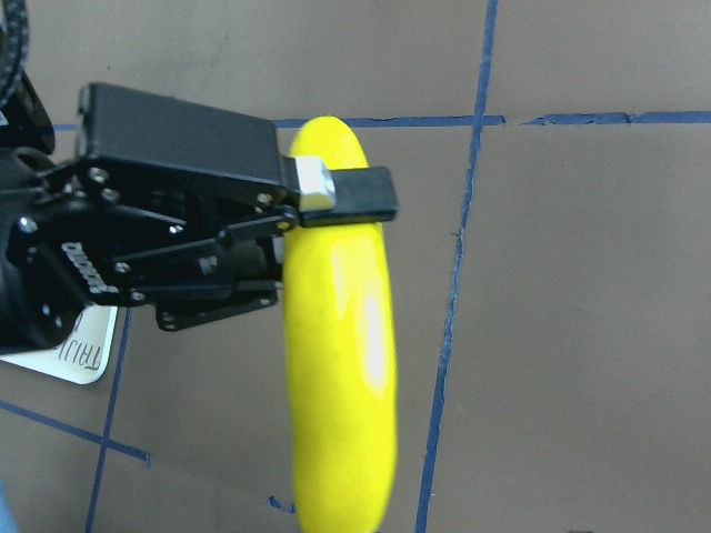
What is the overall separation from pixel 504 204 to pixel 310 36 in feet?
0.980

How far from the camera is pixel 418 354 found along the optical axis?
1.575 ft

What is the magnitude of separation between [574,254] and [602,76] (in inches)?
6.26

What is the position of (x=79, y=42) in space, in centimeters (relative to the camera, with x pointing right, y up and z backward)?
(-40.5, 32.5, -74.8)

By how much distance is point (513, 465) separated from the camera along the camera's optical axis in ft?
1.422

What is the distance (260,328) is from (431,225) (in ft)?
0.703

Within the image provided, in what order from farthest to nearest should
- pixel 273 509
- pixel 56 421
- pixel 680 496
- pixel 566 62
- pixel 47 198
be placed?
pixel 56 421, pixel 273 509, pixel 566 62, pixel 680 496, pixel 47 198

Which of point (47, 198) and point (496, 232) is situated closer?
point (47, 198)

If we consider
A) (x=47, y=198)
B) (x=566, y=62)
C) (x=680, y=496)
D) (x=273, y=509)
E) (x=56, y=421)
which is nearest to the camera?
(x=47, y=198)

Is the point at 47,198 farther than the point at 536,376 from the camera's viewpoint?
No

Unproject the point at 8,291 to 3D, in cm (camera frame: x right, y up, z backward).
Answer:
(-13.1, -1.0, -19.2)

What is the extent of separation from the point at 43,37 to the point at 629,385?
2.991 ft

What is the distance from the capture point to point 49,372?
0.673 metres

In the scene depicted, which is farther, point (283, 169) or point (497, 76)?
point (497, 76)

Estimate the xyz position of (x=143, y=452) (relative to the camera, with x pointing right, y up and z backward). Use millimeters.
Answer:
(-248, -218, -597)

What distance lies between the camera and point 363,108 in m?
0.539

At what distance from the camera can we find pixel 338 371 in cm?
21.9

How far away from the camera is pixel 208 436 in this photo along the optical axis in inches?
22.18

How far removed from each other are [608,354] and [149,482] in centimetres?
50.5

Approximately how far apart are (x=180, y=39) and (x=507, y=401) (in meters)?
0.587

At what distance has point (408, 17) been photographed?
532 millimetres

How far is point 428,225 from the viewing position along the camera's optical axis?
1.616ft

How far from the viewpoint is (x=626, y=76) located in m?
0.438
